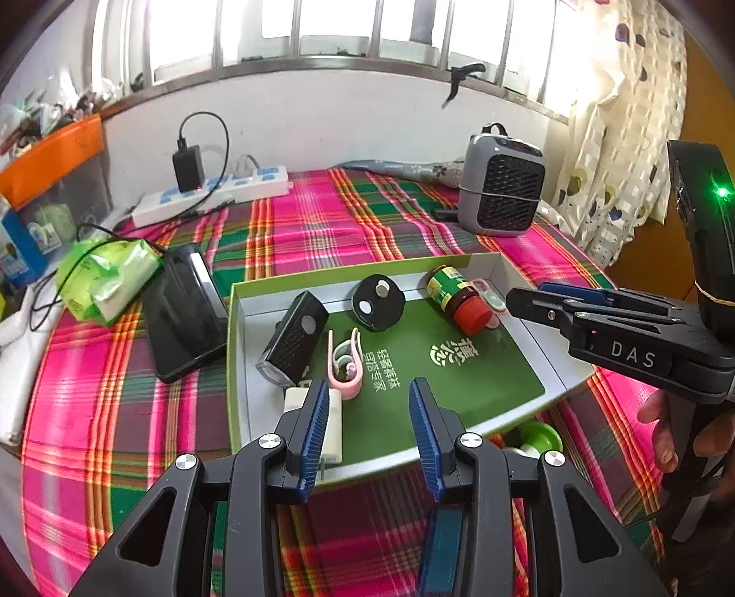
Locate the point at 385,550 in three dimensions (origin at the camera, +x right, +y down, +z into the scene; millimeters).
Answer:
(10, 131, 106)

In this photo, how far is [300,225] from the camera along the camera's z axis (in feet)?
1.04

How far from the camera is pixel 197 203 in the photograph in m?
0.33

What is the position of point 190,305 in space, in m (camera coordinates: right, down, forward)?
(-0.148, 0.004, 0.206)

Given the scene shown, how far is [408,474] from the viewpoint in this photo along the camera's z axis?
0.456 ft

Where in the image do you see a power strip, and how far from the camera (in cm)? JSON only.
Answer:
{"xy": [214, 197], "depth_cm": 34.4}

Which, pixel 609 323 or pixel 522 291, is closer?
pixel 609 323

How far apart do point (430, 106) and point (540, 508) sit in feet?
1.91

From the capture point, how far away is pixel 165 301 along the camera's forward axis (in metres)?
0.21

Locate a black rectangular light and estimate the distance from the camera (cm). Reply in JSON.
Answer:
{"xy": [293, 343], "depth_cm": 17.0}

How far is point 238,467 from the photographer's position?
0.06 m

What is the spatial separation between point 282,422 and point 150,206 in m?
0.41

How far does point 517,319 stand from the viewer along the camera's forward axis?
9.18 inches

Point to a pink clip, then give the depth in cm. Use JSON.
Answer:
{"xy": [345, 363], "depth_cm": 17.9}

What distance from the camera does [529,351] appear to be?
0.21 metres

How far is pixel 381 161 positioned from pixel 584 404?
0.46 m

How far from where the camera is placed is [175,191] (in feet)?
1.14

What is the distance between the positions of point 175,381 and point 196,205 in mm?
277

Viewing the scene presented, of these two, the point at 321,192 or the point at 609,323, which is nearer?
the point at 609,323

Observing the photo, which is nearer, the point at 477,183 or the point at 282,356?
the point at 282,356

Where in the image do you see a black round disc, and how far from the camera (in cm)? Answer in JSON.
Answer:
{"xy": [377, 303], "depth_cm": 21.1}

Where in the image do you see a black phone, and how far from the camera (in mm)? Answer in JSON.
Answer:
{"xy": [182, 313], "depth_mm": 198}

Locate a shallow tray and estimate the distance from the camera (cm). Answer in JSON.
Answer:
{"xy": [506, 373], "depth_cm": 19.2}
